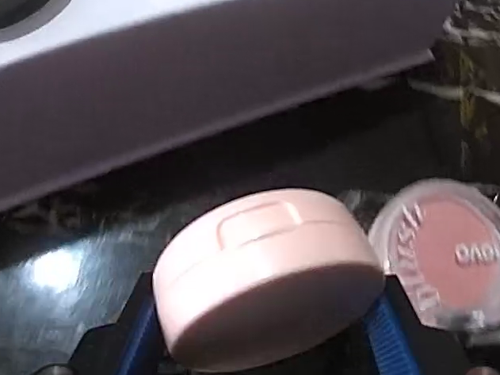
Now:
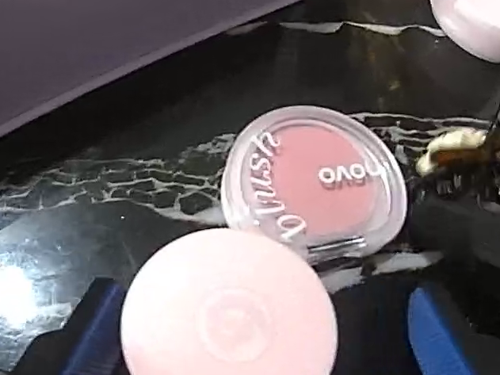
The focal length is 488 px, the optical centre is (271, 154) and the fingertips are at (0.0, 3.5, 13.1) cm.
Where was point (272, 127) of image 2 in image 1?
[419, 199]
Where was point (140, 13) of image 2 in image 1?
[291, 64]
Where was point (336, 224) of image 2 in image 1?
[465, 300]
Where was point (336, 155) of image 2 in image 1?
[470, 233]
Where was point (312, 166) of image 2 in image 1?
[450, 242]
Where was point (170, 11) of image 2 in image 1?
[317, 64]
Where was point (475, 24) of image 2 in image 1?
out of view
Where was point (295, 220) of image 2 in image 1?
[431, 291]
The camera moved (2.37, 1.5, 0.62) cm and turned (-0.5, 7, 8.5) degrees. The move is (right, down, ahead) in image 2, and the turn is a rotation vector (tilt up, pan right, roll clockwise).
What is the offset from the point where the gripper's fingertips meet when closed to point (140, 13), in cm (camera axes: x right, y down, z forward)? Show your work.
In image 1: (291, 64)
Lens distortion: too large to triangulate
Estimated depth ~ 14.3 cm
Right of the camera ~ -4.0 cm
Down from the camera ~ -4.4 cm
From the fingertips = (right, down, depth) - fingertips = (-4.0, -4.4, 14.3) - (0.0, 3.5, 13.1) = (-4.0, -7.9, 1.2) cm
If I closed now, would that point be between the fingertips? no
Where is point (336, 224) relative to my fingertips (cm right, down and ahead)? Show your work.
In image 1: (465, 300)
Lens distortion: too large to triangulate
Estimated depth ~ 13.7 cm
Right of the camera = (x - centre x) * depth / focal length = (336 - 271) * 13.7 / 488 = 1.8 cm
Down from the camera = (y - centre y) * depth / focal length = (224 - 154) * 13.7 / 488 = 2.0 cm
From the fingertips = (right, down, depth) - fingertips = (1.8, 2.0, 13.7) - (0.0, 3.5, 13.1) = (1.8, -1.5, 0.6) cm
If I closed now, would that point be between the fingertips? maybe
